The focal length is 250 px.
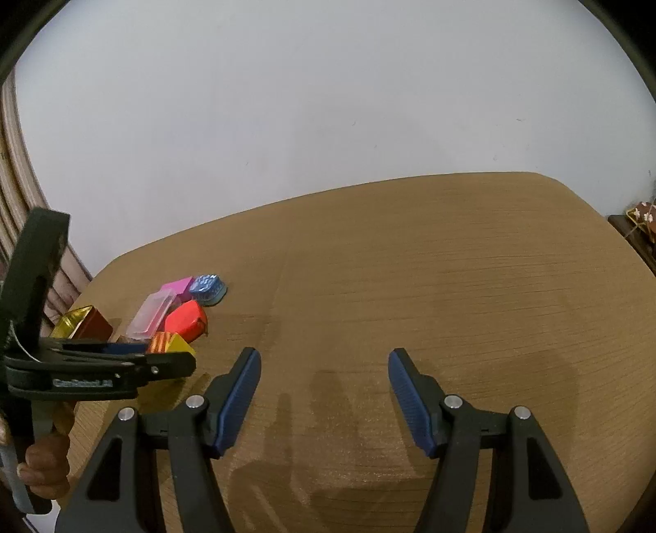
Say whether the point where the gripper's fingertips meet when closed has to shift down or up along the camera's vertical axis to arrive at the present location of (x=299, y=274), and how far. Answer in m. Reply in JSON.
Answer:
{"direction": "up", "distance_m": 0.039}

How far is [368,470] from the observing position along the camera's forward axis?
100 millimetres

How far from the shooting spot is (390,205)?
323 millimetres

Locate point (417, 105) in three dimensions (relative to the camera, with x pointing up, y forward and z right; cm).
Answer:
(30.0, 34.5, 16.5)

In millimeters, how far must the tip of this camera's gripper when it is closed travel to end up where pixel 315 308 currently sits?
79

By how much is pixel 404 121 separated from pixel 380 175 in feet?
0.386

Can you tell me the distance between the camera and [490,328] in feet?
0.465

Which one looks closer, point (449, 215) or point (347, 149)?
point (449, 215)

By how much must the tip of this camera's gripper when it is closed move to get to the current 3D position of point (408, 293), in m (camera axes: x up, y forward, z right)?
(0.024, 0.062, 0.066)

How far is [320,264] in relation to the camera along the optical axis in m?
0.257

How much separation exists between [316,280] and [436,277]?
0.109 metres

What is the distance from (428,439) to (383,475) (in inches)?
2.39

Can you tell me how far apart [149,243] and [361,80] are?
66.6cm

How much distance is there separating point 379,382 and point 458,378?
49 millimetres

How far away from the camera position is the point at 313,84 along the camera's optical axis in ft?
1.124

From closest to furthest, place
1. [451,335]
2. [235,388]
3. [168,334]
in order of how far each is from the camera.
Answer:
[235,388] < [451,335] < [168,334]

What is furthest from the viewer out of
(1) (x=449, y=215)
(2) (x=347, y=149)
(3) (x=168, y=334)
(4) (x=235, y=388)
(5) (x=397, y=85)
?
(2) (x=347, y=149)

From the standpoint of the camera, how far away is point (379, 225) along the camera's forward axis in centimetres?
28.7

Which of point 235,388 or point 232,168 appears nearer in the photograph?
point 235,388

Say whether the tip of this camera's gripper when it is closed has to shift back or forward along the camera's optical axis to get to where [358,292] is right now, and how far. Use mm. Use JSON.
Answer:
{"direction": "forward", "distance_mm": 78}

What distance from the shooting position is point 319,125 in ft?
1.291

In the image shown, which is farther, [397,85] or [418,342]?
[397,85]

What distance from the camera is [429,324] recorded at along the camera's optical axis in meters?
0.162

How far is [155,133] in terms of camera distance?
39.8cm

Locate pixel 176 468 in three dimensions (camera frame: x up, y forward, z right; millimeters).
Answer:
(-46, 40, -36)

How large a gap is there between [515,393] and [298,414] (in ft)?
0.431

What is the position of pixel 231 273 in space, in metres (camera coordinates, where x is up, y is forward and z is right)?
(0.005, 0.295, -0.113)
